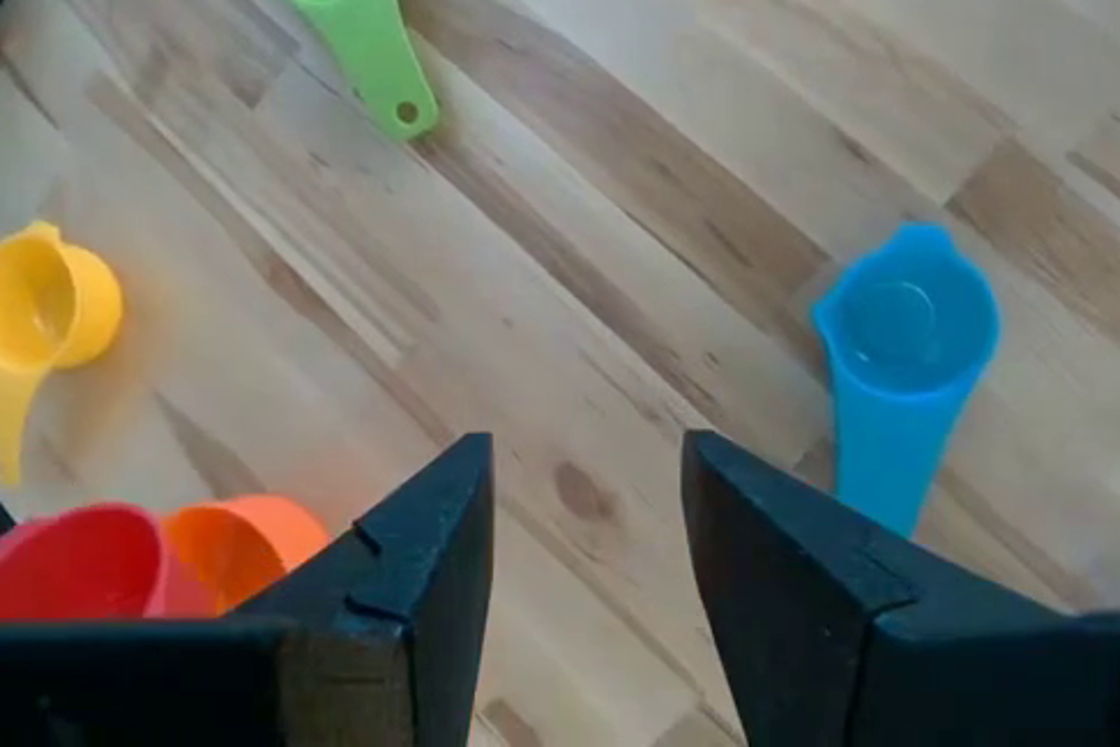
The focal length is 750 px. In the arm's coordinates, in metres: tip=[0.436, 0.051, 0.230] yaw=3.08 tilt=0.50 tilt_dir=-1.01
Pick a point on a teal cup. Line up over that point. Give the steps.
Teal cup: at (906, 337)
Going straight down, the gripper lands at: (712, 398)
Gap right in the image ≈ 0.079 m
Gap up in the image ≈ 0.026 m
Image right, in the arm's axes = (cos(yaw), sin(yaw)) = (cos(3.08), sin(3.08)) = (-0.998, 0.062)
Image up, in the arm's axes = (-sin(yaw), cos(yaw)) = (-0.062, -0.998)
Move = gap right × image right + gap up × image up = 0.079 × (-0.998, 0.062) + 0.026 × (-0.062, -0.998) = (-0.080, -0.021) m
Target = tip + move = (0.436, 0.051) + (-0.080, -0.021) = (0.356, 0.030) m
Length of the move = √((-0.080)² + (-0.021)²) = 0.083 m
Lined up already (within 0.02 m)? 0.083 ≥ 0.02, so no
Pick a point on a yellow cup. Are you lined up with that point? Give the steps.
Yellow cup: at (35, 314)
Going straight down, the gripper lands at: (712, 398)
Gap right in the image ≈ -0.361 m
Gap up in the image ≈ 0.043 m
Image right, in the arm's axes = (cos(yaw), sin(yaw)) = (cos(3.08), sin(3.08)) = (-0.998, 0.062)
Image up, in the arm's axes = (-sin(yaw), cos(yaw)) = (-0.062, -0.998)
Move = gap right × image right + gap up × image up = -0.361 × (-0.998, 0.062) + 0.043 × (-0.062, -0.998) = (0.358, -0.065) m
Target = tip + move = (0.436, 0.051) + (0.358, -0.065) = (0.794, -0.014) m
Length of the move = √(0.358² + (-0.065)²) = 0.364 m
Lined up (within 0.02 m)? 0.364 ≥ 0.02, so no
